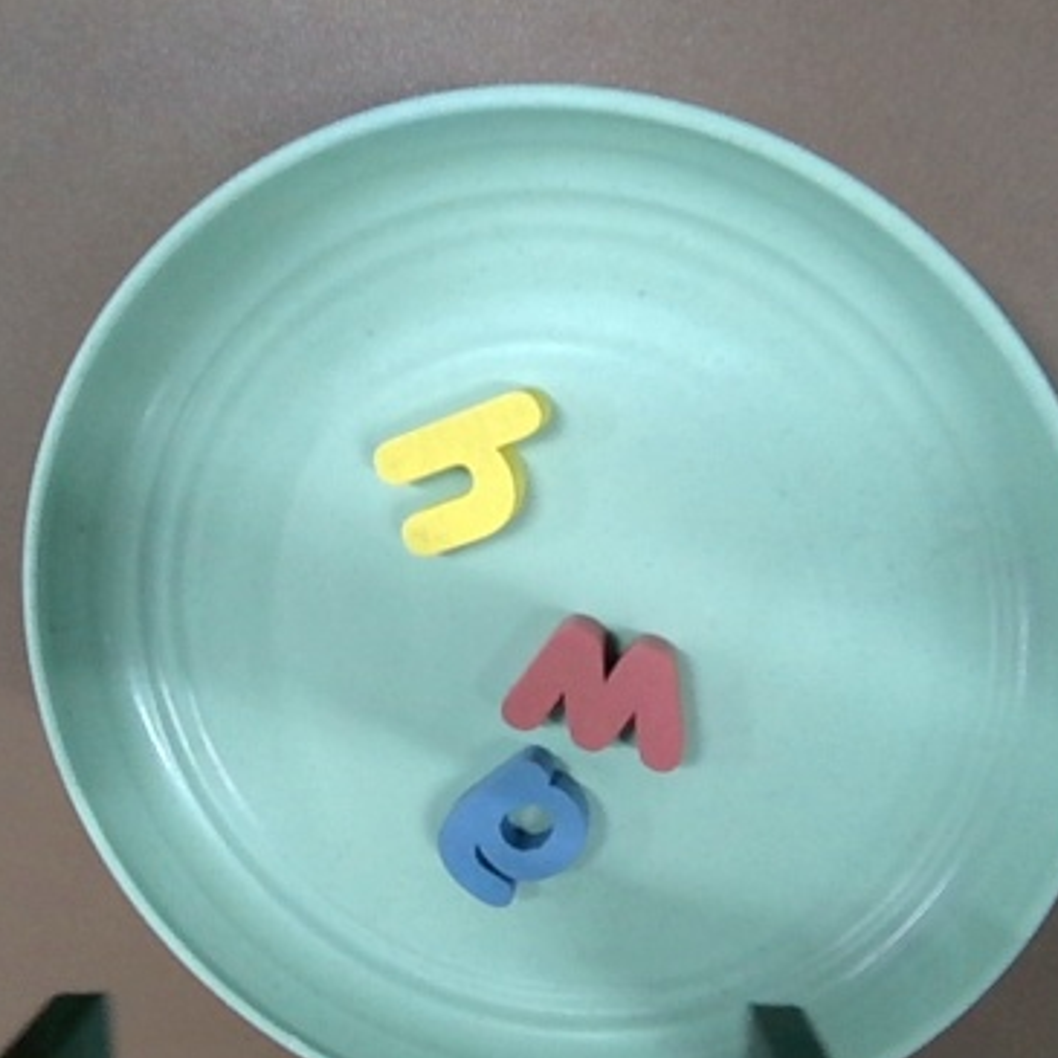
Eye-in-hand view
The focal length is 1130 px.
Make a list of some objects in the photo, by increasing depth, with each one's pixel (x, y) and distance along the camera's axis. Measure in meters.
1. yellow letter: [479, 439], 0.205 m
2. red letter: [598, 700], 0.216 m
3. blue letter: [526, 818], 0.236 m

